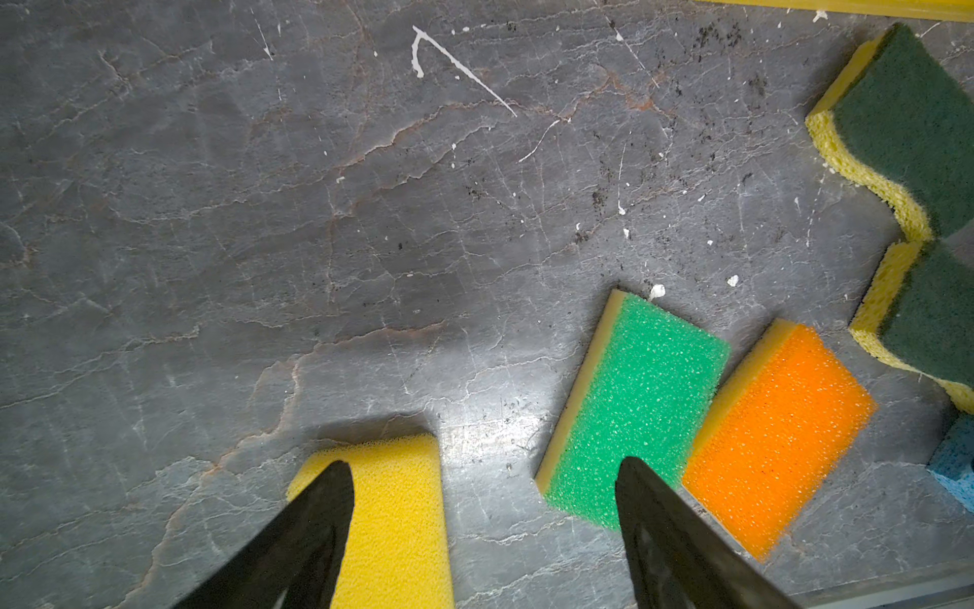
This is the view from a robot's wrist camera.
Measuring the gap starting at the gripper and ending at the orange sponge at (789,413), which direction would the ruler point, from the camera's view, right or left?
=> right
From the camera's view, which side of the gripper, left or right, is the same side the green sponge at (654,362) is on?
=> right
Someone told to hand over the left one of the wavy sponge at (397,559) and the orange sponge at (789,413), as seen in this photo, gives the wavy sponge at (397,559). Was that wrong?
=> no
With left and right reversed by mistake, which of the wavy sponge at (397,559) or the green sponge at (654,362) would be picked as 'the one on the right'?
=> the wavy sponge
